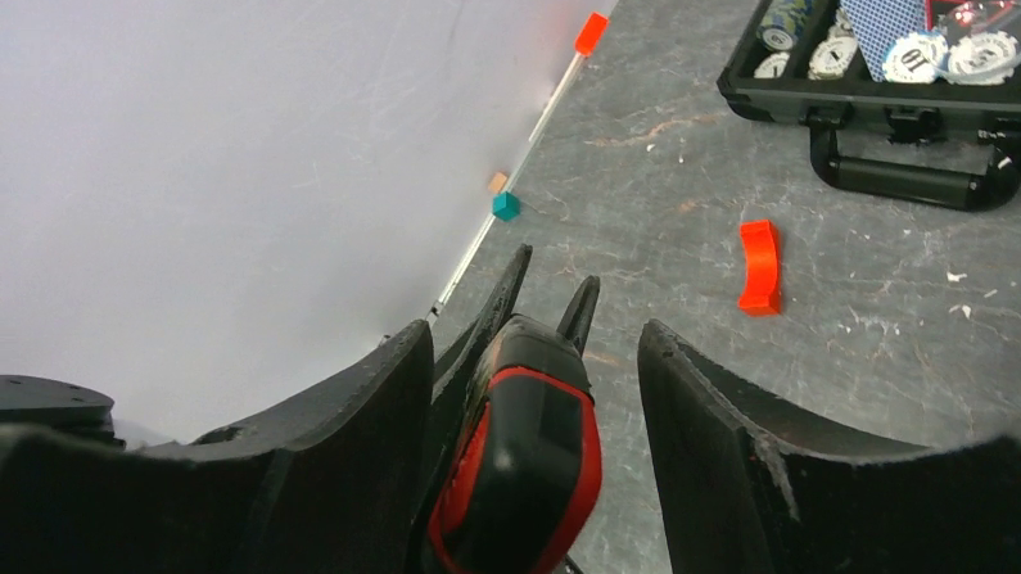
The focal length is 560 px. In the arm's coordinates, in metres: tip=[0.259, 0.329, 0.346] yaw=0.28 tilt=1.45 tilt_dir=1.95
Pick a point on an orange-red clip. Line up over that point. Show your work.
Orange-red clip: at (758, 301)
Where the gripper would land: (856, 482)
Offset right in the image ~ -0.031 m
Offset up in the image ~ 0.139 m
Image right, in the arm's axes = (cos(yaw), sin(yaw)) = (cos(0.28), sin(0.28)) = (0.961, 0.276)
Image up, in the arm's axes = (-sin(yaw), cos(yaw)) = (-0.276, 0.961)
Move = offset right * image right + offset up * image up = -0.031 * (0.961, 0.276) + 0.139 * (-0.276, 0.961) = (-0.068, 0.125) m
Goal = tip + move = (0.259, 0.329) + (-0.068, 0.125) = (0.191, 0.454) m
Length of the move = sqrt((-0.068)**2 + 0.125**2) = 0.142 m
Lined up before moving (within 0.02 m)? 0.142 >= 0.02, so no
